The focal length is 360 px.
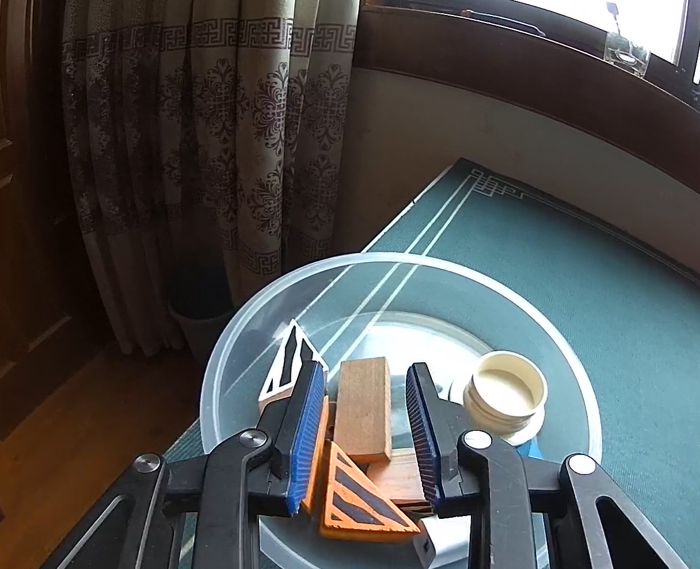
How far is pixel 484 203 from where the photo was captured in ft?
1.365

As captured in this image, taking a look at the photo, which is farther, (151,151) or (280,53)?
(151,151)

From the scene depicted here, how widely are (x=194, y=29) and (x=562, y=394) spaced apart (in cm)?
70.3

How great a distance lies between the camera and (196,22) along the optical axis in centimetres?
44.1

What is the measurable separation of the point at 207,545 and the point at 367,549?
0.399 feet

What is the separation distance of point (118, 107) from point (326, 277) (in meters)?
0.612

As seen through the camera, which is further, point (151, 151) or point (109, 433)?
point (109, 433)

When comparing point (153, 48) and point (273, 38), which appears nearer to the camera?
point (273, 38)

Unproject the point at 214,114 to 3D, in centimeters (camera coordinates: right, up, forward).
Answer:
(-22.6, 27.8, 50.6)

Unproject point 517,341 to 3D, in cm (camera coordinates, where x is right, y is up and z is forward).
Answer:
(12.0, -4.1, 23.2)

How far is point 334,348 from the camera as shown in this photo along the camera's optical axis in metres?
0.231

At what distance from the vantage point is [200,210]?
0.748 meters

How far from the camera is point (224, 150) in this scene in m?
0.553

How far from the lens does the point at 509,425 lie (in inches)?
6.82

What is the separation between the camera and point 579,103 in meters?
0.370

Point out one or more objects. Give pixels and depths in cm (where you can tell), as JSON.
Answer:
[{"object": "flat wooden block", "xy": [362, 410], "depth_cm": 17.4}, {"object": "clear bowl", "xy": [562, 350]}]

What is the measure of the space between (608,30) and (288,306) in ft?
2.017

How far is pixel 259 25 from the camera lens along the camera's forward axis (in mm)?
410
